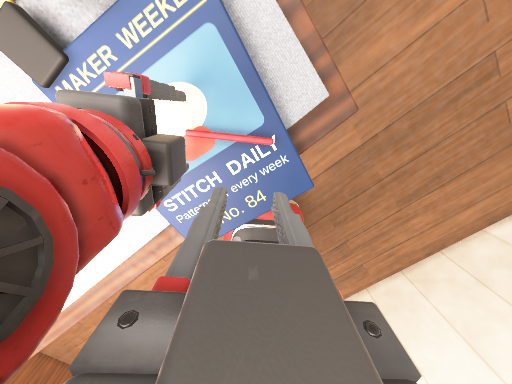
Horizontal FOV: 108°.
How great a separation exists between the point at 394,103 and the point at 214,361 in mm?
1300

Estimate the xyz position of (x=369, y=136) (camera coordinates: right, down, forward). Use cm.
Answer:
(63.4, -31.0, 104.8)

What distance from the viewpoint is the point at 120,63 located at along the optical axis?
9.41 inches

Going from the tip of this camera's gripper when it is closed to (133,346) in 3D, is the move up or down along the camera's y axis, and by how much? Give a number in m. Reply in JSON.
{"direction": "down", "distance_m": 0.031}

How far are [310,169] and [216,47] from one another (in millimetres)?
957

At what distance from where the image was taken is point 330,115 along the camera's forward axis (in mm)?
295

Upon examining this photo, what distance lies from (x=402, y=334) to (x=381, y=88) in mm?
1498

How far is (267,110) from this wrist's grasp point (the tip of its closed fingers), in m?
0.160

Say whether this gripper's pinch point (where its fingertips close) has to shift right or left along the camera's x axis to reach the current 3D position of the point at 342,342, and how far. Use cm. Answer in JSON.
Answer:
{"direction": "right", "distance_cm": 1.9}

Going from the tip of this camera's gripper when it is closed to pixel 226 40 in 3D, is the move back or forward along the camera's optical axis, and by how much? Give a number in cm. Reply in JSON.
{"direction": "forward", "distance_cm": 6.5}

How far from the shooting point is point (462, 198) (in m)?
1.226

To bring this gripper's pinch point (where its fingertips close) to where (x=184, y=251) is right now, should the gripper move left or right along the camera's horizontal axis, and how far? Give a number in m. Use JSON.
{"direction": "left", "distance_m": 0.028}

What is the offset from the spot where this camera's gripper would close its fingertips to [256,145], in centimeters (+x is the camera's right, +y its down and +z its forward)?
(0.6, -7.7, 12.1)

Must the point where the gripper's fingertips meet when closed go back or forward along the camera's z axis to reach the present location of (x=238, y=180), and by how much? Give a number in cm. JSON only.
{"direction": "forward", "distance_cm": 14.4}

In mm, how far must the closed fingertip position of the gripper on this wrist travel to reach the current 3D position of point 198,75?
192

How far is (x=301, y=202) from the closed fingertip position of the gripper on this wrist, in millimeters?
1079

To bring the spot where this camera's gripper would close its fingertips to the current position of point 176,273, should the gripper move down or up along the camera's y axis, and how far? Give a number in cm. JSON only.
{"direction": "down", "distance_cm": 2.7}

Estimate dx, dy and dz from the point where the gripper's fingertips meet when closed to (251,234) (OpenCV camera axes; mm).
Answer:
(-17, 208, 776)

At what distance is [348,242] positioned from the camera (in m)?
1.346

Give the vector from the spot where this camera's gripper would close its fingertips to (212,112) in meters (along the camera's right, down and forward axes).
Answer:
(-0.057, -0.119, 0.099)
